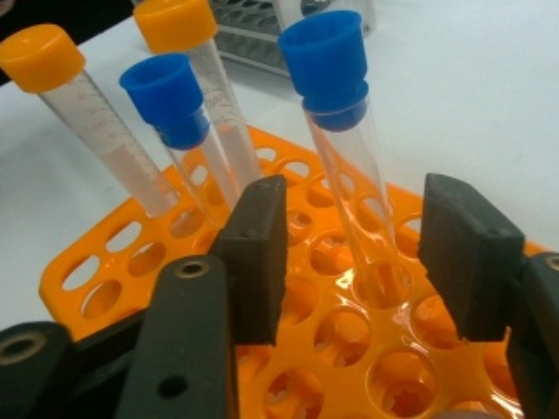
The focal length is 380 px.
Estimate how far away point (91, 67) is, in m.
0.437
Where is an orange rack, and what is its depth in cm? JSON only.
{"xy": [365, 362], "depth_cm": 11.1}
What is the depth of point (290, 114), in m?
0.288
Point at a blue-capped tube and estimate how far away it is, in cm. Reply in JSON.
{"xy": [322, 46], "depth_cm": 6.7}
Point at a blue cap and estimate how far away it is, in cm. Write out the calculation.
Position in the image: (159, 84)
Edge pixels: (143, 119), (198, 85)
Size in pixels = √((198 − 143)² + (119 − 85)²) = 65 px
Actual size ≈ 1.5 cm
Distance from the camera = focal length × actual size ÷ size in pixels = 380 × 1.5 ÷ 65 = 8.8 cm
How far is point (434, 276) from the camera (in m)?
0.094
